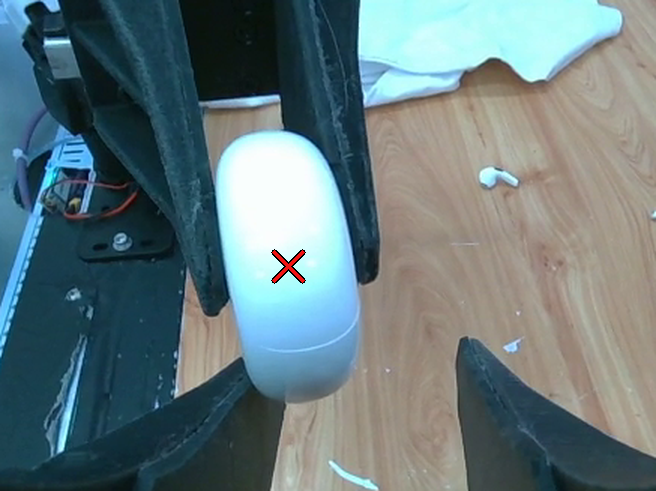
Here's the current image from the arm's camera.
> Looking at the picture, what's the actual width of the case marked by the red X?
19 millimetres
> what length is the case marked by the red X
46 millimetres
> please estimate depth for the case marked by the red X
87 millimetres
